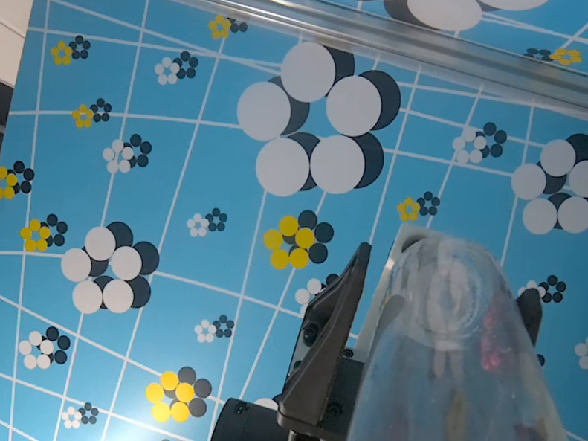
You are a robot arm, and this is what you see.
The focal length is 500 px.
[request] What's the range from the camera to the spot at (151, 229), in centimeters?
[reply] 76.1
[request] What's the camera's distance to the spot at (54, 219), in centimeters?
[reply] 78.7
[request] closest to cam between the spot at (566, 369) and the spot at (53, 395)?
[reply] spot at (566, 369)
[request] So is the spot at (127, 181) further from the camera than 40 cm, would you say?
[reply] yes
